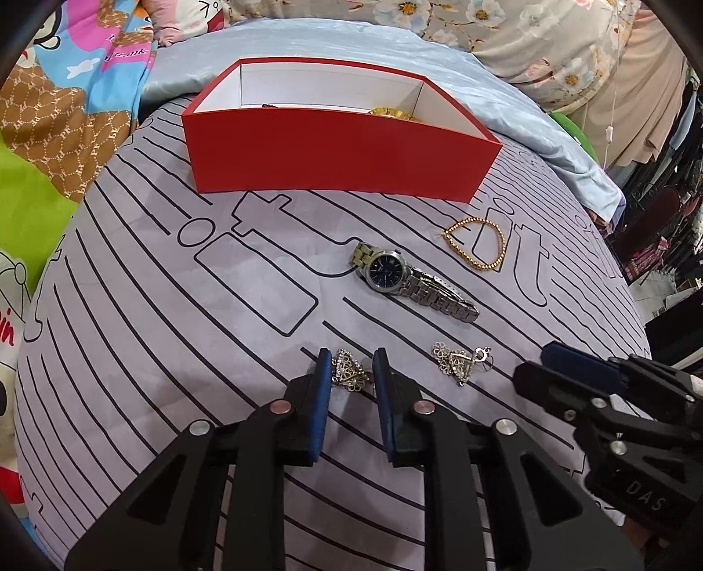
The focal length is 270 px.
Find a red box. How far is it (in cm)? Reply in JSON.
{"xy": [320, 139], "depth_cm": 15.2}
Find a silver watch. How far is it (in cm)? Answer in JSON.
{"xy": [384, 270], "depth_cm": 15.2}
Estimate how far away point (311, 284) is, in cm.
14.9
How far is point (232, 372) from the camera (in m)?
0.12
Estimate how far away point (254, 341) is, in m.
0.13
